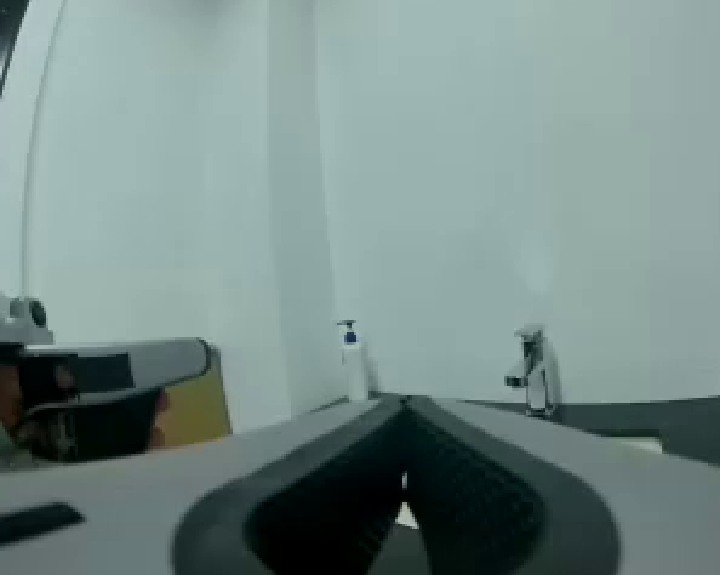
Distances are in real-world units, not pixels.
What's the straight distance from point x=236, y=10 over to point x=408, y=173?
roughly 0.865 meters
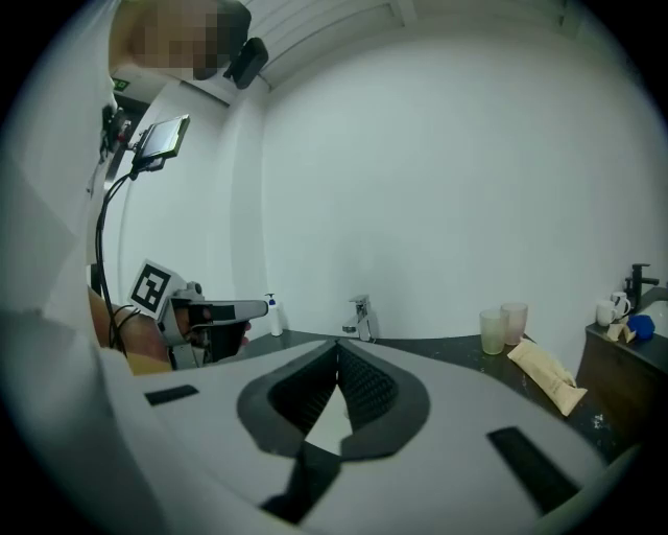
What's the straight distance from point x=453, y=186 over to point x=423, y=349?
roughly 0.538 meters
